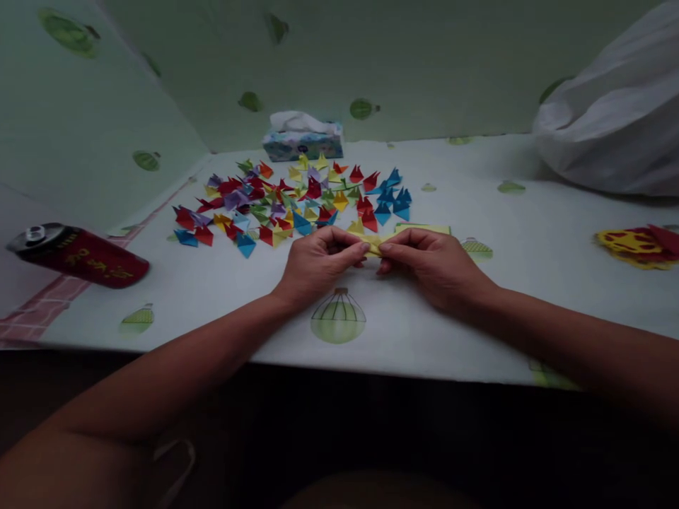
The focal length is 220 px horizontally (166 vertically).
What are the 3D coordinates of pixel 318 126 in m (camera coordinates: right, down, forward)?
(-0.044, -0.362, 0.482)

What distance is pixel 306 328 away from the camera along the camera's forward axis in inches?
9.83

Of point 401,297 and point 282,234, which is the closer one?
point 401,297

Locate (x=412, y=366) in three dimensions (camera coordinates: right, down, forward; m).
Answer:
(0.072, 0.145, 0.210)

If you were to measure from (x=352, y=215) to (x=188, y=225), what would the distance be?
0.286 meters

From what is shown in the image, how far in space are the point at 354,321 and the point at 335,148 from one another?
0.483 meters

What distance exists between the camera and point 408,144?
523 mm

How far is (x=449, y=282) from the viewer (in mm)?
190

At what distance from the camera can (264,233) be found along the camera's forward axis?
0.358 meters

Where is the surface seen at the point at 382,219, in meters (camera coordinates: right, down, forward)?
(0.070, -0.075, 0.358)

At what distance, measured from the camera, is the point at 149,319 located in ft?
0.923

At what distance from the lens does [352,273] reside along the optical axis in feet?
0.959

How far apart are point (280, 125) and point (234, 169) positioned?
0.174 m

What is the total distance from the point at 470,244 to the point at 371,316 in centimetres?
19.0

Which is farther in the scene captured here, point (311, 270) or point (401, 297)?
point (401, 297)

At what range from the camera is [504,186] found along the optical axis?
0.385m

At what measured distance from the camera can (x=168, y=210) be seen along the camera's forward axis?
0.455 m

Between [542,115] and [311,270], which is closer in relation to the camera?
[311,270]

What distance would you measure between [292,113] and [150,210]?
15.72 inches

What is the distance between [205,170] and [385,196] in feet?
1.533

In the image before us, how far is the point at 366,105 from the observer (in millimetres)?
484
